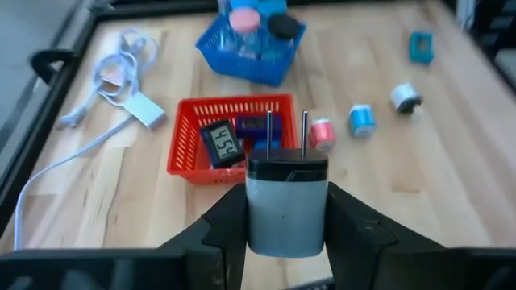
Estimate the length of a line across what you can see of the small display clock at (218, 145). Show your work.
Physical size ≈ 4.1 cm
Endpoints: (207, 150), (237, 139)
Size in pixels = √((237 - 207)² + (150 - 139)²) = 32 px
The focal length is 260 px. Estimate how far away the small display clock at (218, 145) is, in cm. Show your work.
Distance = focal length × physical size / size in pixels = 260 × 4.1 / 32 = 33.3 cm
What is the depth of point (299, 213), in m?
0.083
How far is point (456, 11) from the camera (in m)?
0.512
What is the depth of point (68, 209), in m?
0.338
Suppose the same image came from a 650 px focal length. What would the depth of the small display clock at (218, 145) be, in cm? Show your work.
Distance = focal length × physical size / size in pixels = 650 × 4.1 / 32 = 83.3 cm
